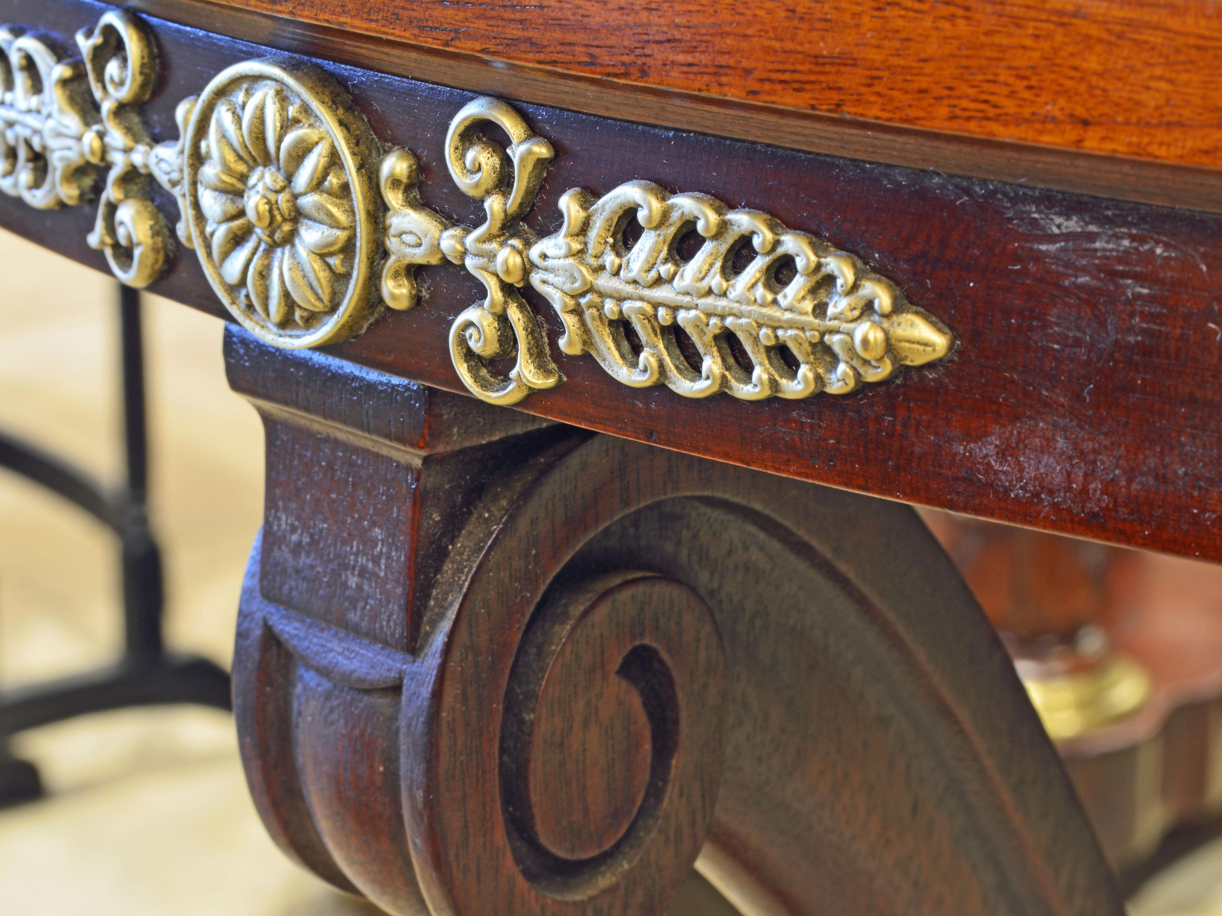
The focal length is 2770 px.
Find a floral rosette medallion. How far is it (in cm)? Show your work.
Position in the image: (284, 202)
Endpoints: (256, 62), (314, 345)
Span in the image = √((314 - 256)² + (345 - 62)²) = 289 px
True span ≈ 5.8 cm
Distance = focal length × true span / span in the image = 2770 × 5.8 / 289 = 55.6 cm
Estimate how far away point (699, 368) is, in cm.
51.2
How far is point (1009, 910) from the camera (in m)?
0.71
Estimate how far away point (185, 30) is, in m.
0.57
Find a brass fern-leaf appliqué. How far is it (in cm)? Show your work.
Position in the image: (723, 301)
Endpoints: (534, 255), (949, 350)
Span in the image = √((949 - 534)² + (350 - 255)²) = 426 px
True span ≈ 7.7 cm
Distance = focal length × true span / span in the image = 2770 × 7.7 / 426 = 50.1 cm
